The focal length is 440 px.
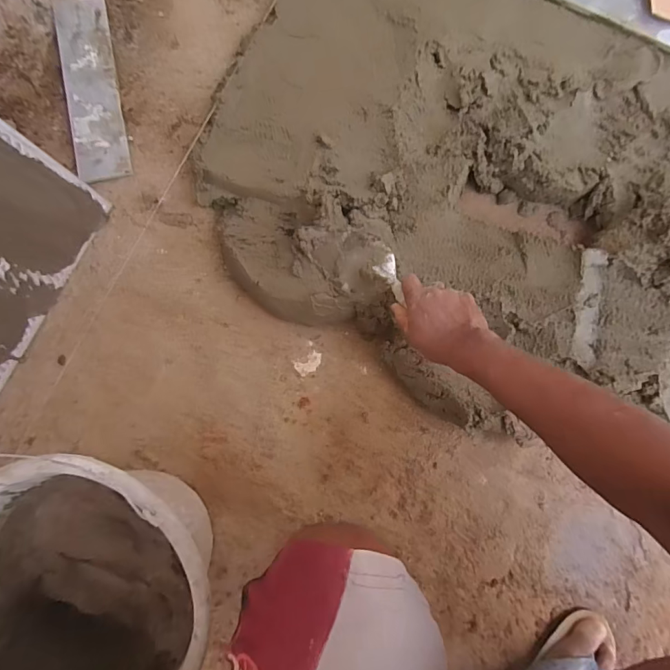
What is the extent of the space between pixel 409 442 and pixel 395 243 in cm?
29.6

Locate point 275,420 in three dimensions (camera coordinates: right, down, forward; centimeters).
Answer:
(-8.8, 12.7, 64.8)

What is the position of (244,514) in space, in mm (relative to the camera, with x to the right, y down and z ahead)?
(-130, 259, 628)

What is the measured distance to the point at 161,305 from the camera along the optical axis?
0.667 meters

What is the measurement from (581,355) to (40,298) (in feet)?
2.530

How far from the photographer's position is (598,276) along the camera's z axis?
0.607m

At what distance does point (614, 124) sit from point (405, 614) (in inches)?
29.76

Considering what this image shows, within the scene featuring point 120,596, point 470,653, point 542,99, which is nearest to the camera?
point 120,596

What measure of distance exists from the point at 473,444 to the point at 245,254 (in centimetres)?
43.9

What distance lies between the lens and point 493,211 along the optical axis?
695mm

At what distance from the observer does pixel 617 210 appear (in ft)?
2.135

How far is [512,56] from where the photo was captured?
67.4 centimetres

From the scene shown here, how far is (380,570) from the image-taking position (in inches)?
9.73

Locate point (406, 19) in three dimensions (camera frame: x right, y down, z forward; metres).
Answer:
(0.110, -0.489, 0.677)

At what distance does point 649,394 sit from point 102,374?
30.26 inches

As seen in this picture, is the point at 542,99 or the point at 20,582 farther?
the point at 542,99

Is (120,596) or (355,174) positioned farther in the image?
(355,174)

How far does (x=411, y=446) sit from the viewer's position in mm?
647

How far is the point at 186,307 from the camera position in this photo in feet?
2.203

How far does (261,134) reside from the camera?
2.152 feet

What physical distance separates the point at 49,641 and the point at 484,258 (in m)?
0.727

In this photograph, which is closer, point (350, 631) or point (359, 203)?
point (350, 631)

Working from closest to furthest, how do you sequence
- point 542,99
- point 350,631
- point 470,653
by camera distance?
point 350,631 → point 470,653 → point 542,99
